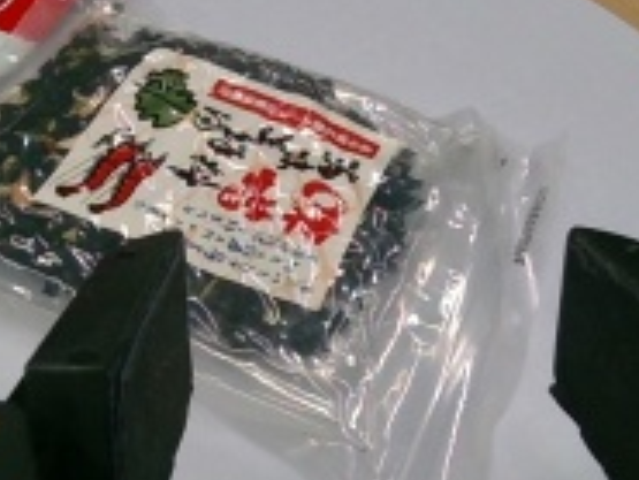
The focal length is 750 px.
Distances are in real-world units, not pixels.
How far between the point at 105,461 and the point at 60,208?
236mm

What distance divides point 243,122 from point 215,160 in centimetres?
2.6

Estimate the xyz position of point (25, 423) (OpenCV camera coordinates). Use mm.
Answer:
(-26, 16, 66)

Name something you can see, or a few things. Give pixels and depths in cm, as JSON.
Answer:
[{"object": "spice bag", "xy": [219, 188], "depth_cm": 30.0}]

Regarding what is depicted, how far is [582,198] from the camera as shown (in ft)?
1.125

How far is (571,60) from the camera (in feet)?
1.342

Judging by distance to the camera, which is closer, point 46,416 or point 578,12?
point 46,416

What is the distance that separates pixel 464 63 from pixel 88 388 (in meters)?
0.363

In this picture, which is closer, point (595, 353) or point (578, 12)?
point (595, 353)

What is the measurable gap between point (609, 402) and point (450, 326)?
203 millimetres

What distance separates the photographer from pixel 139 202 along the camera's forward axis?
293 mm

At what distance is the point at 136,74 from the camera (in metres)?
0.330

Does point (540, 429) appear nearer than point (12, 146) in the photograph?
Yes

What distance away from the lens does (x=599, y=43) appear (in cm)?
42.0

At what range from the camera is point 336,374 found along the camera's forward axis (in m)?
0.267

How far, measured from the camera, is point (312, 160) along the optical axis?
1.037 ft

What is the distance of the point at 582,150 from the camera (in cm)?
36.3

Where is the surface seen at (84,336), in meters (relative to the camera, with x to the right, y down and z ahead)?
(-0.023, 0.009, 0.073)
